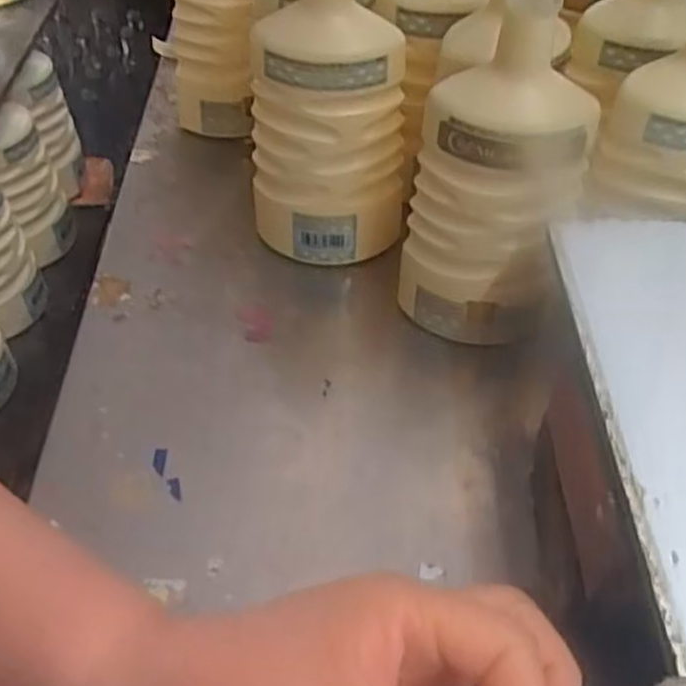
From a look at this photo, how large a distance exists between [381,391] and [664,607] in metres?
0.260

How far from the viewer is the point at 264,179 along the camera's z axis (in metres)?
0.568

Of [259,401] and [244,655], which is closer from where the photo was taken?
[244,655]

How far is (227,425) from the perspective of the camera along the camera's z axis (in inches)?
19.58

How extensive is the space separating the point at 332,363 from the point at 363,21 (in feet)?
0.736

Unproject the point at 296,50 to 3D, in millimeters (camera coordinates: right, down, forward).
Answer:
(-30, -187, 496)

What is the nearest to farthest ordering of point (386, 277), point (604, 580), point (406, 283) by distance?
point (604, 580)
point (406, 283)
point (386, 277)

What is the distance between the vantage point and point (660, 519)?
0.322 meters

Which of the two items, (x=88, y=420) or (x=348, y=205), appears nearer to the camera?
(x=88, y=420)

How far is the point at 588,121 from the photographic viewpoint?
452 mm

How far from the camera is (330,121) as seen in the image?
512 millimetres

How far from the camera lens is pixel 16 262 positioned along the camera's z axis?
2.765 ft

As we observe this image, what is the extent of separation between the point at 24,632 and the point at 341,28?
0.381m

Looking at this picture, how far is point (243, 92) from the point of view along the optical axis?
0.671m

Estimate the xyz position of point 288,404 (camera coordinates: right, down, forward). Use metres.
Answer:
(-0.035, 0.039, 0.512)

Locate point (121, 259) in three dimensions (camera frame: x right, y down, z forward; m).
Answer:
(-0.165, -0.063, 0.592)

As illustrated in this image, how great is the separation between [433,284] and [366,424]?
10.5 centimetres

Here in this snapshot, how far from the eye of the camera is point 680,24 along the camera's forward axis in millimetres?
501

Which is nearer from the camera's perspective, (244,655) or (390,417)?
(244,655)

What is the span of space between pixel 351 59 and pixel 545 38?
0.415 feet

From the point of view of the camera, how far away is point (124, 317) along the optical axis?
0.558m

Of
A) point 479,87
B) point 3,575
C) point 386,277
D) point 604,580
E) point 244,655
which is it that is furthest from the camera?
point 386,277

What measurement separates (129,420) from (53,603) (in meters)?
0.242
